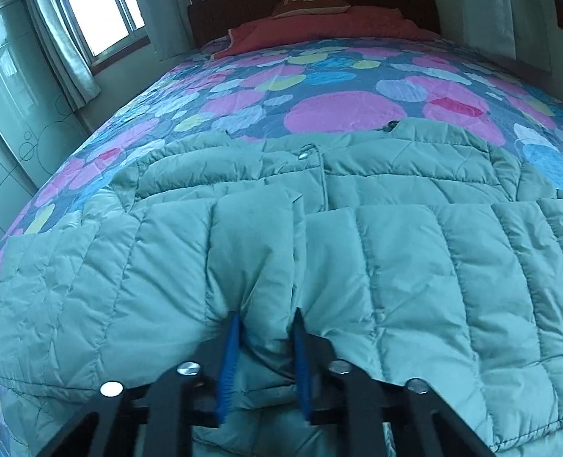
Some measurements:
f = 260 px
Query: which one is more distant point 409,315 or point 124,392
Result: Point 409,315
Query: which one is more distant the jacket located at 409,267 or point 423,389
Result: The jacket located at 409,267
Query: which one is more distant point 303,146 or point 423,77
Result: Point 423,77
